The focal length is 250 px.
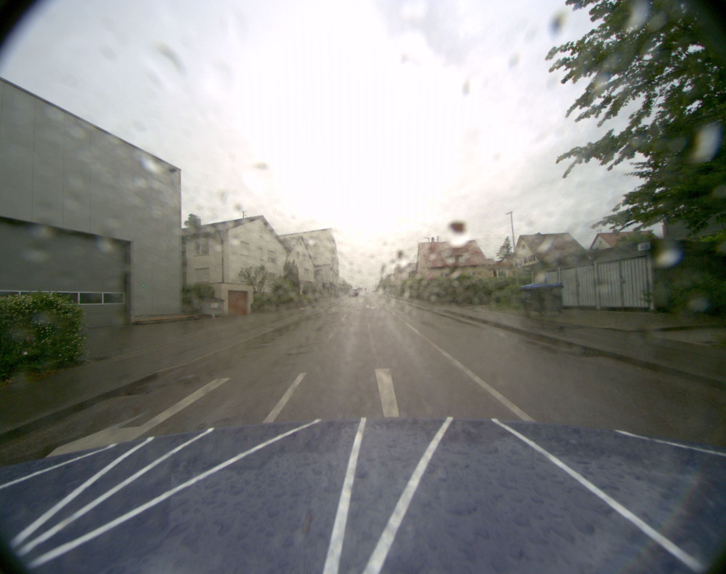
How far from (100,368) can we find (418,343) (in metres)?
7.96

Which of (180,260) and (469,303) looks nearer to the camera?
(180,260)

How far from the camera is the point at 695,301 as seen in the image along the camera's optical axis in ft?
22.9

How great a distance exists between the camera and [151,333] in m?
11.5

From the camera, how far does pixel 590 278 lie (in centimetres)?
1002

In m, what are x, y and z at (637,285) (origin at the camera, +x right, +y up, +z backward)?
(8.94, 0.15, -8.35)

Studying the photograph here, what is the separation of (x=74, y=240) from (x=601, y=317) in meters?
24.0

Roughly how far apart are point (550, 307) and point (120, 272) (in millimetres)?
22117

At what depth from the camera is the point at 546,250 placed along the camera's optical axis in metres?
44.7

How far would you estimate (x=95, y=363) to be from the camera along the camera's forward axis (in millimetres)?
6381

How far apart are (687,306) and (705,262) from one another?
313 centimetres

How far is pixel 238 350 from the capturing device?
26.2 ft

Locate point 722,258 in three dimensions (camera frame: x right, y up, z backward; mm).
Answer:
(11007, 959, -7834)

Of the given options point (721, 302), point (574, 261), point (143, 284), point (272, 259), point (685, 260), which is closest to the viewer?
point (721, 302)

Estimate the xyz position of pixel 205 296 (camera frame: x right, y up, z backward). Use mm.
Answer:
(-12390, -542, -19879)

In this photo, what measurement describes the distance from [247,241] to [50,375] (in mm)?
23800

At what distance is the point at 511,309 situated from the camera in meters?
14.1

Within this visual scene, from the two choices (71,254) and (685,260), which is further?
(71,254)

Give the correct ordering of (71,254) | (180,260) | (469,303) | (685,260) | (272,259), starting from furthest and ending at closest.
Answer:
1. (272,259)
2. (469,303)
3. (180,260)
4. (71,254)
5. (685,260)

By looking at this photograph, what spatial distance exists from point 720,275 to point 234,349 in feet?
51.8

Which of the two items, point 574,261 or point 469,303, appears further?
point 469,303

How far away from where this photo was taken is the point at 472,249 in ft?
150

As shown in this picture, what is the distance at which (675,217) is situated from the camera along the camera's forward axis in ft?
22.9
